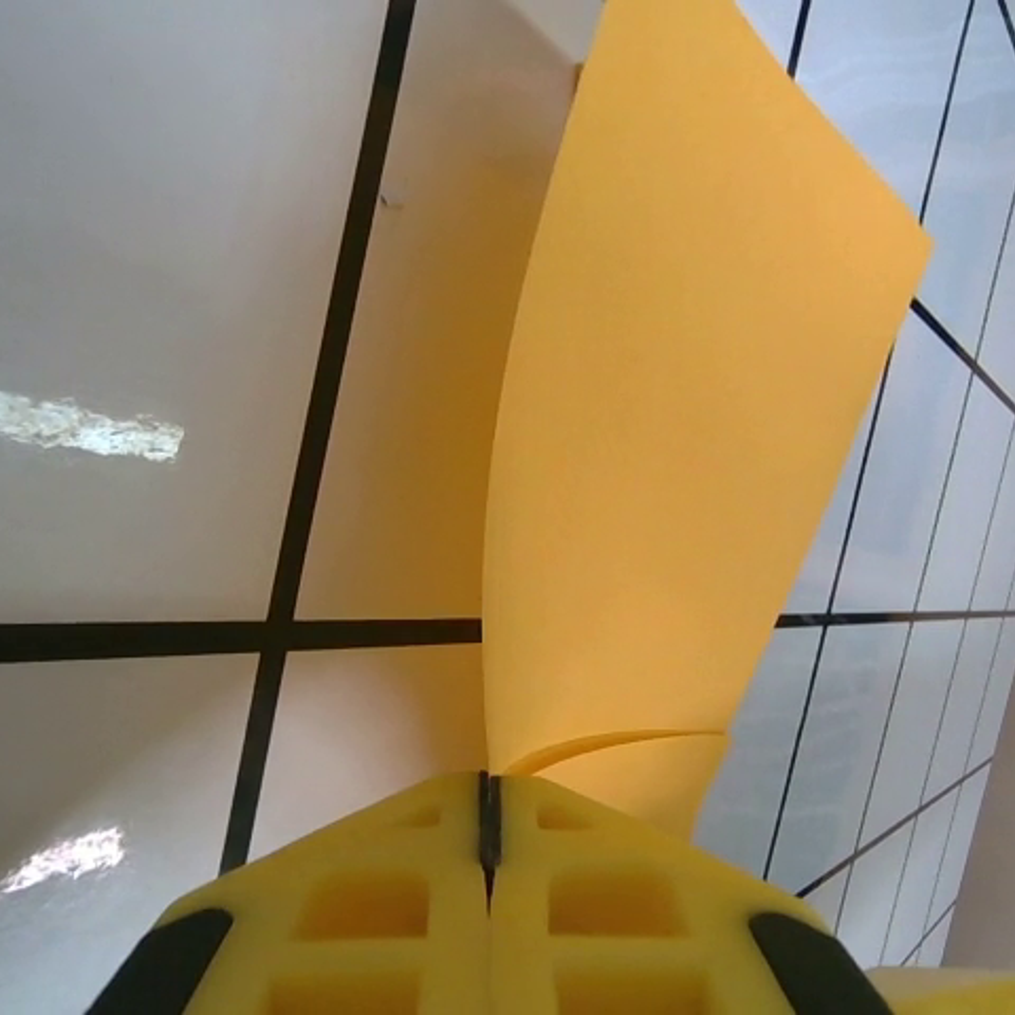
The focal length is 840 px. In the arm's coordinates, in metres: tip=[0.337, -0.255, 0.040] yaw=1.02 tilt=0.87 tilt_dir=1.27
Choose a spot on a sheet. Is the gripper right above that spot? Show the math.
Sheet: at (694, 426)
Going straight down, the gripper lands at: (323, 727)
Gap right in the image: about 0.055 m
Gap up in the image: about 0.036 m
Image right, in the arm's axes = (cos(yaw), sin(yaw)) = (cos(1.02), sin(1.02)) = (0.523, 0.852)
Image up, in the arm's axes = (-sin(yaw), cos(yaw)) = (-0.852, 0.523)
Move = gap right * image right + gap up * image up = 0.055 * (0.523, 0.852) + 0.036 * (-0.852, 0.523) = (-0.002, 0.066) m
Goal = tip + move = (0.337, -0.255) + (-0.002, 0.066) = (0.335, -0.189) m
Distance to move = sqrt((-0.002)^2 + 0.066^2) = 0.066 m
Lined up (within 0.02 m)? 0.066 >= 0.02, so no
